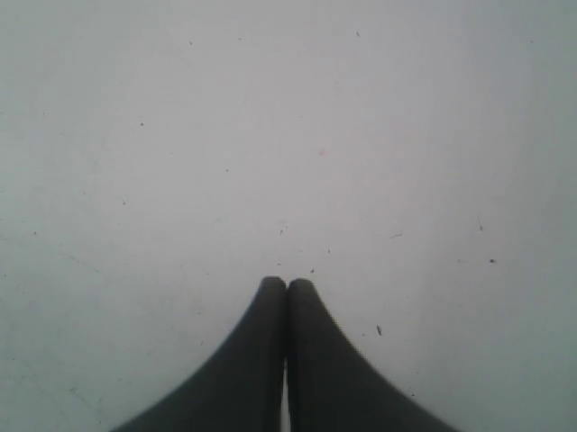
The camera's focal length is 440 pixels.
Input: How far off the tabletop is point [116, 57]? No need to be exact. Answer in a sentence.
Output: Relative to the tabletop, the height of point [116, 57] is 0.00 m.
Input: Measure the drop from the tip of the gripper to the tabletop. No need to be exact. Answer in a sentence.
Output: To bring its tips level with the tabletop, the hand must descend 0.13 m.
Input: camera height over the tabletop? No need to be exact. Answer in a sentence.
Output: The camera is 0.25 m above the tabletop.
